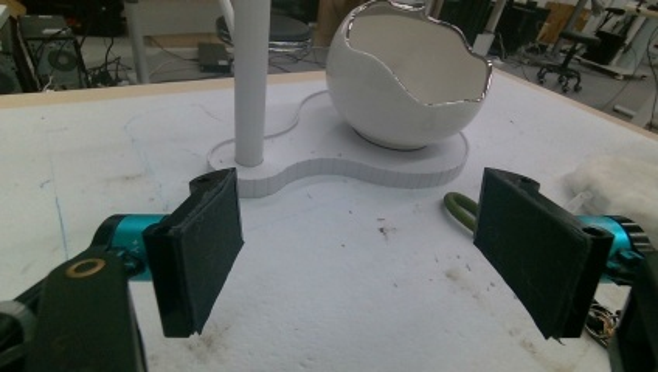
Prompt: The point at (27, 22) or the point at (219, 67), farther from camera?
Response: point at (219, 67)

Prompt: Measure how far the upright white post @ (250, 78) and the point at (477, 27) are from each other. I need it in millimetres. Digits only.
Response: 1370

Prompt: depth of the upright white post @ (250, 78)
I need it in millimetres. Digits only.
Response: 208

Prompt: Which object, the point at (214, 245) or the point at (477, 27), has more distance to the camera?
Response: point at (477, 27)

Prompt: Are the camera and the point at (584, 296) separated by more than 30mm?
Response: Yes.

